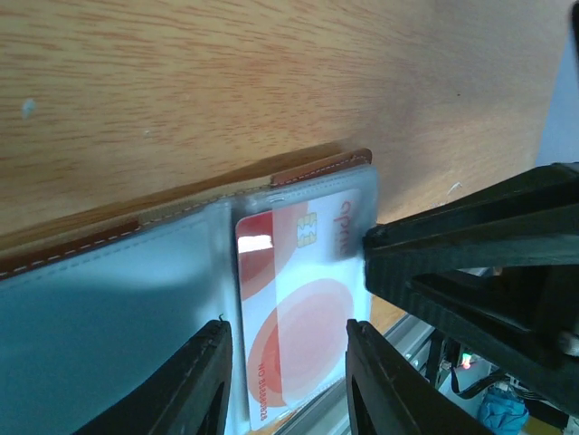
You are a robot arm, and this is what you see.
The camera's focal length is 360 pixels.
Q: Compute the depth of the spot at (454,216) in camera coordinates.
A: The camera is 131mm from the spot at (454,216).
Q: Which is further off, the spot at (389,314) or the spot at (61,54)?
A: Farther: the spot at (389,314)
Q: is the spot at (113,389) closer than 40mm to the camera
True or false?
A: False.
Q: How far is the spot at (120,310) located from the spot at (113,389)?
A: Roughly 21mm.
